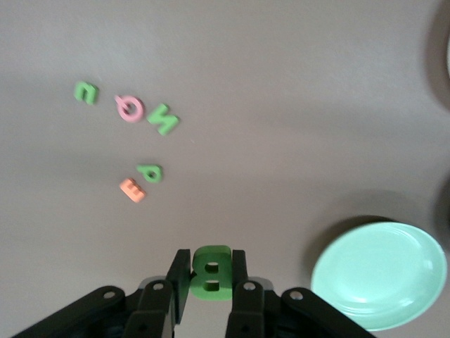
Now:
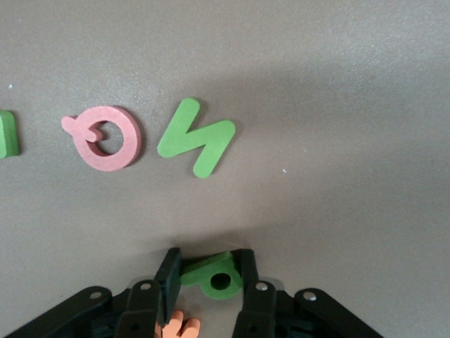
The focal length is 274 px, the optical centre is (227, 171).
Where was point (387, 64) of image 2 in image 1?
[236, 114]
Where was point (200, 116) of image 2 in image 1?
[166, 112]
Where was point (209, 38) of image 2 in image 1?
[177, 85]
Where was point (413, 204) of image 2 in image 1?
[237, 168]
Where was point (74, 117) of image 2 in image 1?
[119, 96]
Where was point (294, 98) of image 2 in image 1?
[201, 116]
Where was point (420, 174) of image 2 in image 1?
[241, 157]
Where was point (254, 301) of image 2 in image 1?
on the gripper
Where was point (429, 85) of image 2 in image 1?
[249, 126]
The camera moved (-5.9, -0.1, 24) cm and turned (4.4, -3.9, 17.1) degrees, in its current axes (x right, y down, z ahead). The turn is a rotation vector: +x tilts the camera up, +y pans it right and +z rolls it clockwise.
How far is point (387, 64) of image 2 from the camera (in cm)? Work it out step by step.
In image 1: (236, 114)
Lens distortion: small
Without the rotation = (236, 114) rotated by (-4.4, 3.9, -17.1) degrees = (240, 132)
Parallax in x = 240 − 387 = -147 px
Pixels from centre = 240 − 227 = 13 px
Depth = (focal length × move right − pixels from centre × move ahead) / parallax = (274 × (-5.9) − 13 × 24) / (-147) = (-1616.6 − 312) / (-147) = -1928.6 / (-147) = 13.1 cm
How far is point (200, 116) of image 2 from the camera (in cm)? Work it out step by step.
In image 1: (166, 112)
Lens distortion: small
Without the rotation = (166, 112) rotated by (-4.4, 3.9, -17.1) degrees = (174, 151)
Parallax in y = 151 − 116 = 35 px
Pixels from centre = 151 − 171 = -20 px
Depth = (focal length × move down − pixels from centre × move ahead) / parallax = (274 × (-0.1) − (-20) × 24) / 35 = (-27.4 − (-480)) / 35 = 452.6 / 35 = 12.9 cm
